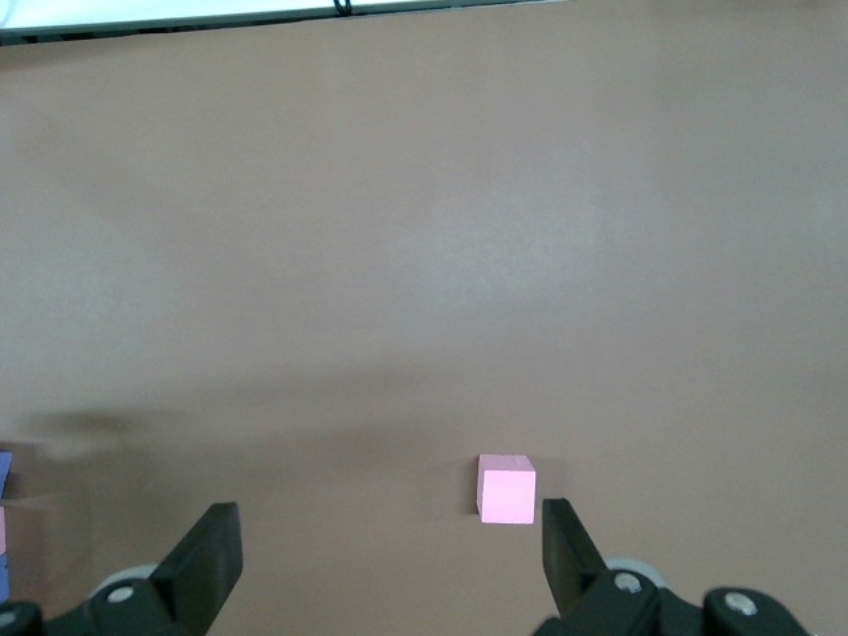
**Question:** the pink block at 505,476 how wide
Answer in cm. Return JSON.
**Answer:** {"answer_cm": 6.5}

**Question:** What's the range from the camera to the pink block at 505,476? Answer in cm. Return JSON.
**Answer:** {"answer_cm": 58.3}

